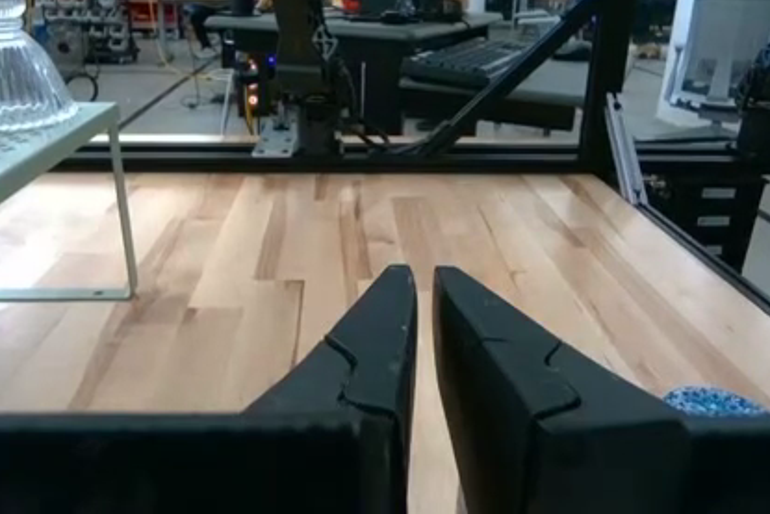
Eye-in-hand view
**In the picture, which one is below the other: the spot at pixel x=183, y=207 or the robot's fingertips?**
The robot's fingertips.

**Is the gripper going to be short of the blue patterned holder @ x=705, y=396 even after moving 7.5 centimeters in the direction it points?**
Yep.

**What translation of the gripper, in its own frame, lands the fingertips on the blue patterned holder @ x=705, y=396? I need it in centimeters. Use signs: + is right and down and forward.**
[16.1, 15.0, 15.5]

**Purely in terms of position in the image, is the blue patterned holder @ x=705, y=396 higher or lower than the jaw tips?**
Lower.

